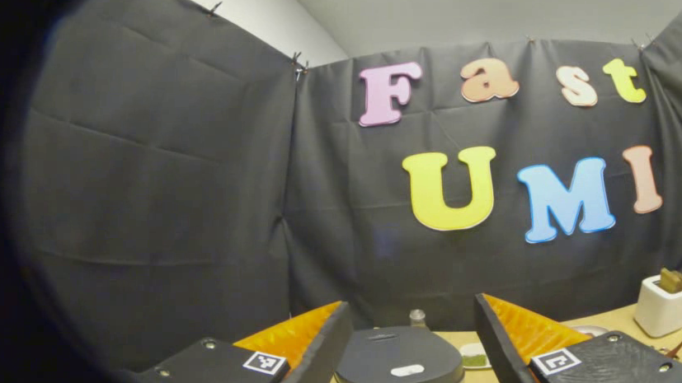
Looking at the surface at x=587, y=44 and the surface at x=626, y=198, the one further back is the surface at x=587, y=44.
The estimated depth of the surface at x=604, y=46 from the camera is 60.9 cm.
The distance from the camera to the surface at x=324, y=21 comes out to 250.1 cm.
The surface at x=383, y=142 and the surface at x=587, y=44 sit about 123.5 cm from each other.
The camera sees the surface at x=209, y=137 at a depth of 91.7 cm.
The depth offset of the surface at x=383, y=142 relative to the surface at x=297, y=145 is -18.5 cm.
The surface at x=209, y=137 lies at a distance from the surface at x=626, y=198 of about 163.5 cm.
